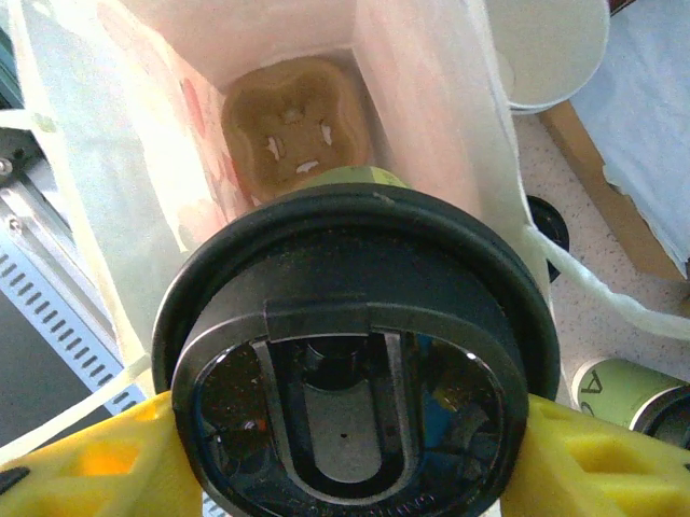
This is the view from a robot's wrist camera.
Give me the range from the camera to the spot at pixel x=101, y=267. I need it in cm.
It's 12.4cm away.
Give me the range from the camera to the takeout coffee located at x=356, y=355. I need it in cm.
It's 7.6cm away.
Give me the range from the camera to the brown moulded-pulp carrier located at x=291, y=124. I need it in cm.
It's 35.7cm away.
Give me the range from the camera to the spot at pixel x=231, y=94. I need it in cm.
It's 31.6cm away.
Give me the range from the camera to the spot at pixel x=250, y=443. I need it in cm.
It's 8.2cm away.
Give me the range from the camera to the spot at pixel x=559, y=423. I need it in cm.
It's 7.6cm away.
